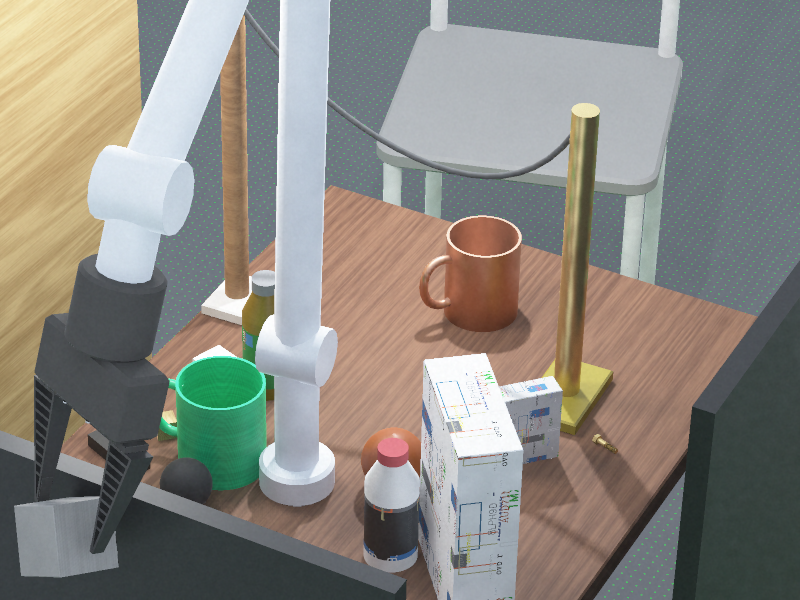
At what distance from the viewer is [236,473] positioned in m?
2.75

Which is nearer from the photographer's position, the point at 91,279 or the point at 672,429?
the point at 91,279

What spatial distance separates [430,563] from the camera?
2.65m

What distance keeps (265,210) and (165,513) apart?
8.710 feet

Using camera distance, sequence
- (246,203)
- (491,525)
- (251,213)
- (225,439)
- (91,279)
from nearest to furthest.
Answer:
(91,279) < (491,525) < (225,439) < (246,203) < (251,213)

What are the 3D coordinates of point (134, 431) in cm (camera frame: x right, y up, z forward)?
(-21.0, -10.4, 213.3)

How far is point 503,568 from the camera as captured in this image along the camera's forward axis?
254.4 cm

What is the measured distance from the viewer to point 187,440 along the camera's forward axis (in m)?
2.74

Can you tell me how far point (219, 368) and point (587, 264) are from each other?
0.39 meters

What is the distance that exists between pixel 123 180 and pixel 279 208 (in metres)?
0.50

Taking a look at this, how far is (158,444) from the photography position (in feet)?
9.26

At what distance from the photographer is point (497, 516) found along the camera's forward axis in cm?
250.5

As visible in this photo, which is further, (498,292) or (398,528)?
(498,292)

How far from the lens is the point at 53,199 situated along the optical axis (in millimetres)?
3207

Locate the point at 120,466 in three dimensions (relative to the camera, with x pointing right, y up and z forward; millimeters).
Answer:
(-223, -133, 2152)

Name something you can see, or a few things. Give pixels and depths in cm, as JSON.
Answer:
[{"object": "cube", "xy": [60, 538], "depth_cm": 218.8}]

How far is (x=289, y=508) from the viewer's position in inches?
107.88
